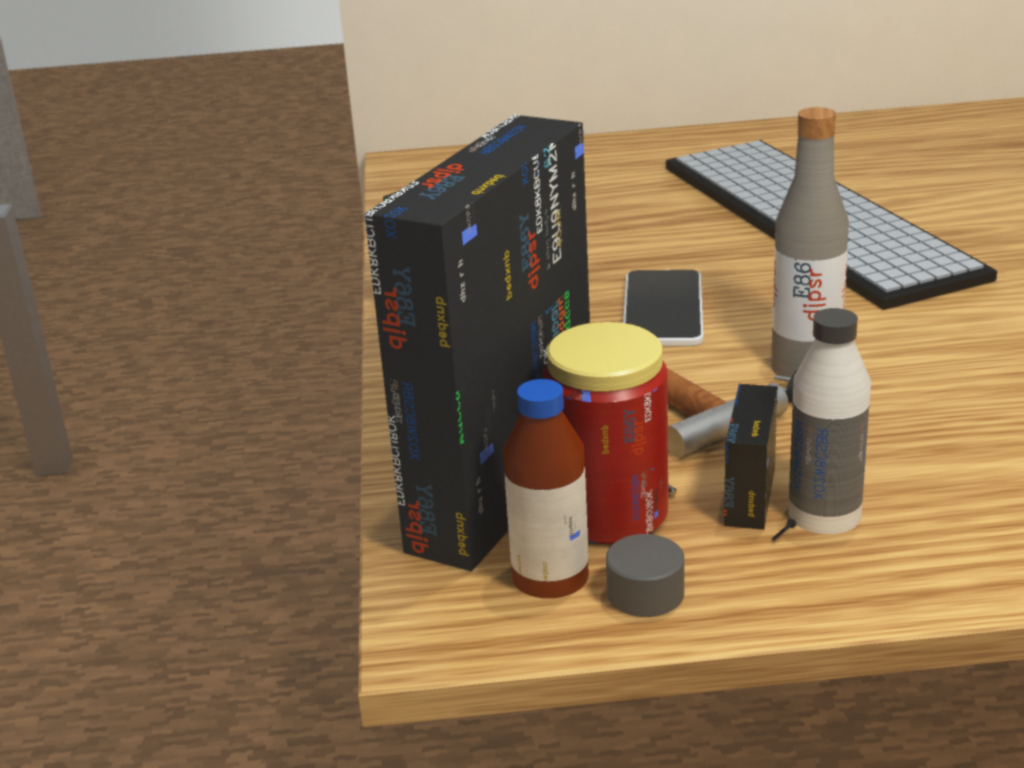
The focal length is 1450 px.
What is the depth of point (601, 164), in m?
1.744
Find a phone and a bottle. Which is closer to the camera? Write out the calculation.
Phone: pixel (666, 305), depth ~ 137.8 cm
Bottle: pixel (808, 243), depth ~ 118.7 cm
Depths: 118.7 < 137.8
Closer to the camera: bottle
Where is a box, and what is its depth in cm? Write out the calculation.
Position in the image: (750, 456)
Edge pixels: (747, 527), (752, 384)
Size in the image = sqrt((752 - 747)**2 + (527 - 384)**2) = 143 px
Actual size ~ 11.0 cm
Depth = focal length * actual size / size in the image = 1450 * 11.0 / 143 = 111.5 cm
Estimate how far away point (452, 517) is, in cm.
102.0
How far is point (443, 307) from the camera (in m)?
0.937
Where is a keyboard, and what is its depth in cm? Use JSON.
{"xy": [876, 233], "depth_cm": 147.6}
